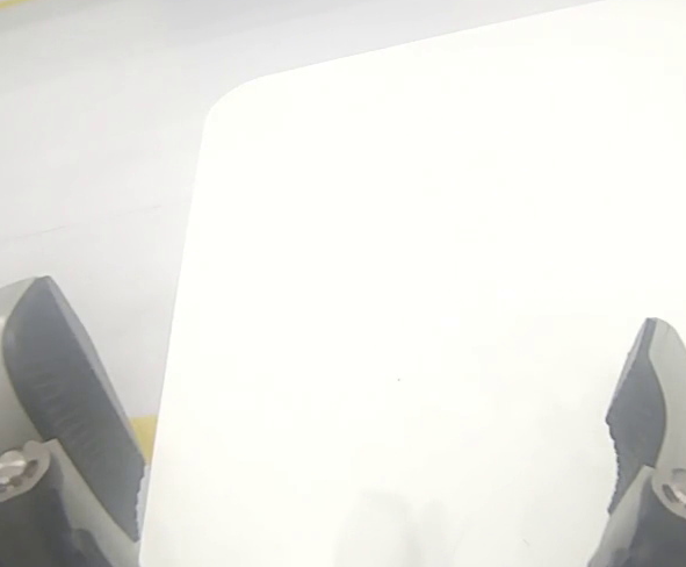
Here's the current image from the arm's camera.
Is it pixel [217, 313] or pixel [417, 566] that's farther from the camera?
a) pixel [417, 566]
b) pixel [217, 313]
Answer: b)
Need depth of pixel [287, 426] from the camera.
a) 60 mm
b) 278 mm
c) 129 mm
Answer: b)
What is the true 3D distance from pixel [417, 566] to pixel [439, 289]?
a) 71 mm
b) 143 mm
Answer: b)
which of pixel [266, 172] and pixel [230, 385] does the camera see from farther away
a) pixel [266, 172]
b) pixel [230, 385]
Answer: a)
